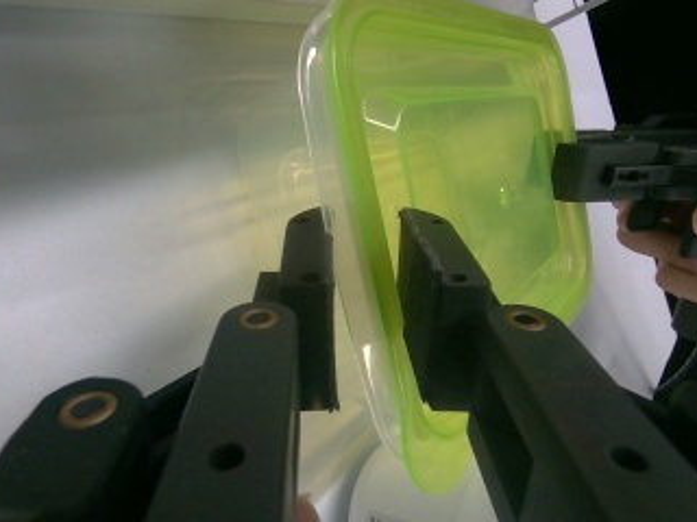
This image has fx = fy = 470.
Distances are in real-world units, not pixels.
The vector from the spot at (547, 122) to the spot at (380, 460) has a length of 14.6 centimeters.
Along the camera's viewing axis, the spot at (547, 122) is 19.3 centimeters out.
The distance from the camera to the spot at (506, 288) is 20.3 centimeters.
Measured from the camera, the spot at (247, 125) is 14.4 centimeters away.
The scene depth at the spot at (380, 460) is 16.4 centimeters.
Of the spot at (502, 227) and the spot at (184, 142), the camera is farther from the spot at (502, 227).
